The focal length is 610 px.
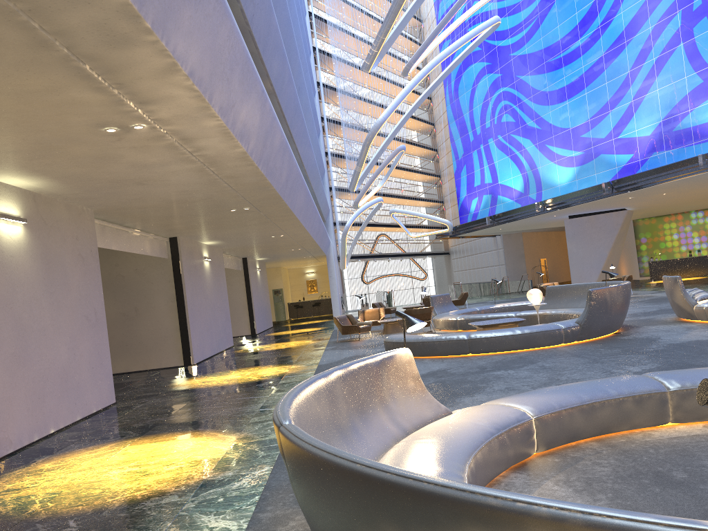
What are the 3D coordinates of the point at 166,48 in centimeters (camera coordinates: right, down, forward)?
(-139, -177, 455)

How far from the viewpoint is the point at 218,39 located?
219 inches

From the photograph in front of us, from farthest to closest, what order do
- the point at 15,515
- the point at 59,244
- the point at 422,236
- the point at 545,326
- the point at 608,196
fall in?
the point at 422,236 → the point at 608,196 → the point at 545,326 → the point at 59,244 → the point at 15,515

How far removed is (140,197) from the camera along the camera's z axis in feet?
33.6

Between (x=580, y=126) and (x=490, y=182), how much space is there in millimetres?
8768

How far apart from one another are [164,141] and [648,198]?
27.7m

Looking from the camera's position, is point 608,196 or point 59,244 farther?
point 608,196

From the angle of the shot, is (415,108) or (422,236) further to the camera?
(422,236)

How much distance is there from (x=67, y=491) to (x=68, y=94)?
3.53 m

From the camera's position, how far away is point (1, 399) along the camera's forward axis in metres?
7.44

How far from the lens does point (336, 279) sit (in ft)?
110

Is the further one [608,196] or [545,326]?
[608,196]

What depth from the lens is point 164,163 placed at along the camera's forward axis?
8.09 meters

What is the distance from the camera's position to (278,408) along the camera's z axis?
9.64ft

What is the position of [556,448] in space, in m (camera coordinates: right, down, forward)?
(1.69, 1.35, 5.10)

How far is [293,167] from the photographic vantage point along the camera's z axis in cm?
1218

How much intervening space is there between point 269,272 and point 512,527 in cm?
3864

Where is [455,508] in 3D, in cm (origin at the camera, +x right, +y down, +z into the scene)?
(25, 56, 154)

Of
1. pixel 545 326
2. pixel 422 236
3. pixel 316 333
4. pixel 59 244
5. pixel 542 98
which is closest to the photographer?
pixel 59 244

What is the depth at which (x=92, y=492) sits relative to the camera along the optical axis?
544 centimetres

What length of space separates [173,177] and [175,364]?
27.5ft

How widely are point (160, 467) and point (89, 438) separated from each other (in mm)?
2456

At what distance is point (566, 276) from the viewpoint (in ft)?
170
